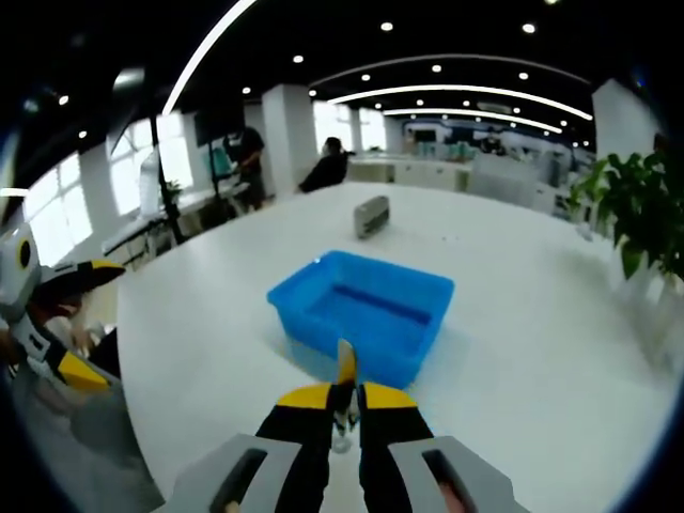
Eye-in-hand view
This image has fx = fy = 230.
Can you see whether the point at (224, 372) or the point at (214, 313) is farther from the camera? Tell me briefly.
The point at (214, 313).
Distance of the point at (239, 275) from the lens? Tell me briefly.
386 mm, roughly.
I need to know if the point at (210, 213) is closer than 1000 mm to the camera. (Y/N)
N.
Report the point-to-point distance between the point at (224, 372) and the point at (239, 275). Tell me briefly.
Estimated: 218 mm.
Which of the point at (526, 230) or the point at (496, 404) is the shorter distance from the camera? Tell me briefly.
Looks like the point at (496, 404).
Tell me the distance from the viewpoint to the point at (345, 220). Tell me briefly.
Looks like 590 mm.
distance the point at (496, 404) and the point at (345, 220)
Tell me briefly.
The distance is about 531 mm.
